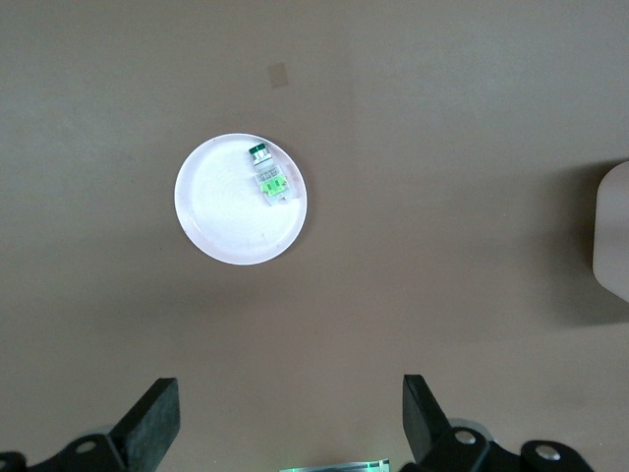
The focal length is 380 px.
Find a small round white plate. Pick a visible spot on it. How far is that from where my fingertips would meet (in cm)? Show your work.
Where the fingertips would meet: pixel (293, 384), depth ≈ 16.4 cm
Small round white plate: pixel (226, 215), depth ≈ 55.2 cm
Forward = object depth - fingertip depth = 55.2 - 16.4 = 38.8 cm
Right of the fingertips ≈ -12.1 cm
Down from the fingertips ≈ -9.8 cm
Total distance = √(forward² + right² + down²) = √(38.8² + (-12.1)² + (-9.8)²) = 41.8 cm
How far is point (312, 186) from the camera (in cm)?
54.7
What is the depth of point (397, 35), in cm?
50.1
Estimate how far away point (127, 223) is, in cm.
55.6
